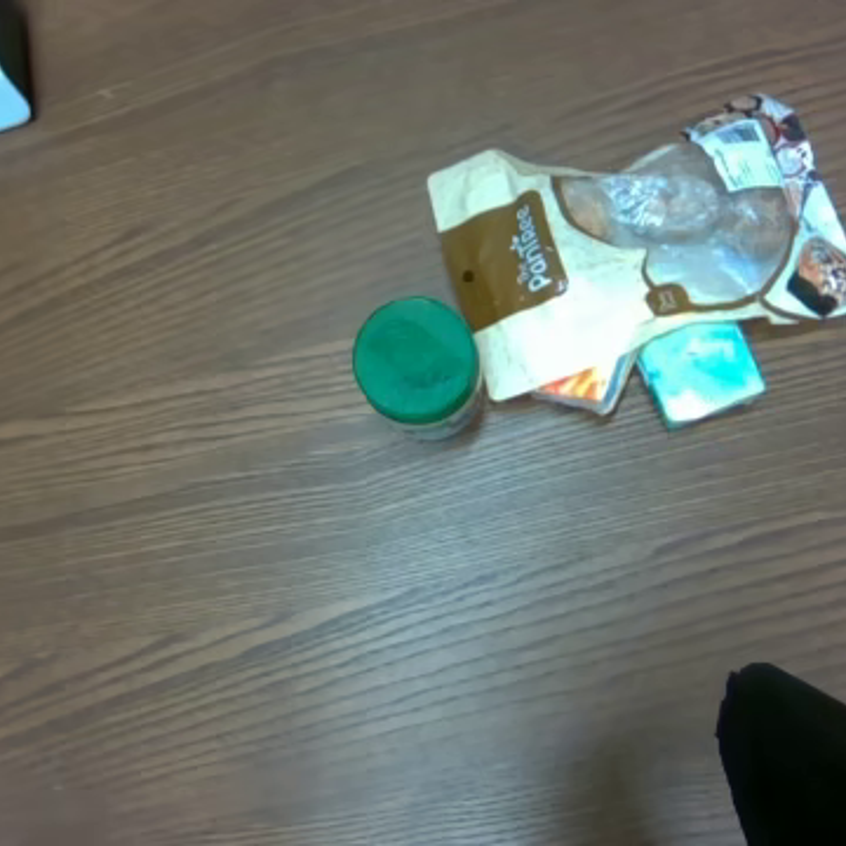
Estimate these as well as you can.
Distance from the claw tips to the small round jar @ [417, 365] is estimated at 0.312 m.
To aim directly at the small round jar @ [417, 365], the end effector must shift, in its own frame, down.
